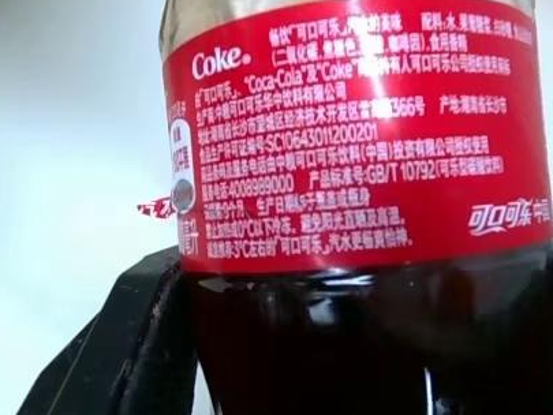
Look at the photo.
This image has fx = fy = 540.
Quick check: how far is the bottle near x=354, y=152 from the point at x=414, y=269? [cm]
approximately 1.6 cm
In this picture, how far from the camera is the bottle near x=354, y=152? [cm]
approximately 6.5 cm
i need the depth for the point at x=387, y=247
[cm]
approximately 6.4 cm
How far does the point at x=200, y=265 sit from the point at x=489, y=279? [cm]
approximately 3.9 cm
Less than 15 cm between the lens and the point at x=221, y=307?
yes
